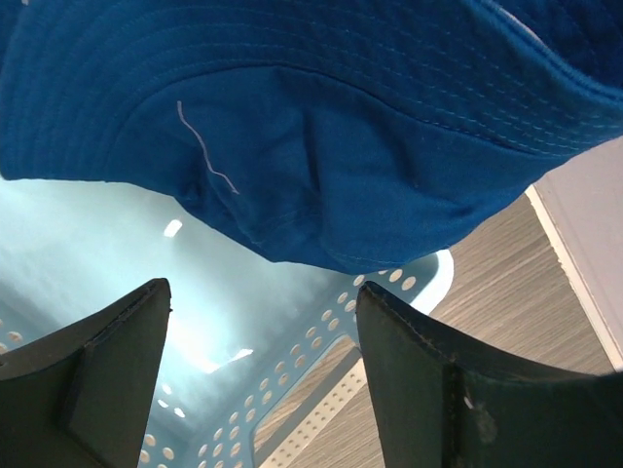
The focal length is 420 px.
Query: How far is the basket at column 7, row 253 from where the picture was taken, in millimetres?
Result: 246 mm.
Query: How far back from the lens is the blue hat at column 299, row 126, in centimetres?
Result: 15.6 cm.
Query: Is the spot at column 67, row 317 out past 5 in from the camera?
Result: Yes.
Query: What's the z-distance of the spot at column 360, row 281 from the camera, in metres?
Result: 0.267 m.
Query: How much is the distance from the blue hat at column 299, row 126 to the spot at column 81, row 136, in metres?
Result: 0.108 m.
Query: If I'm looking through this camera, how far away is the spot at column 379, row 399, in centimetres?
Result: 12.2 cm.
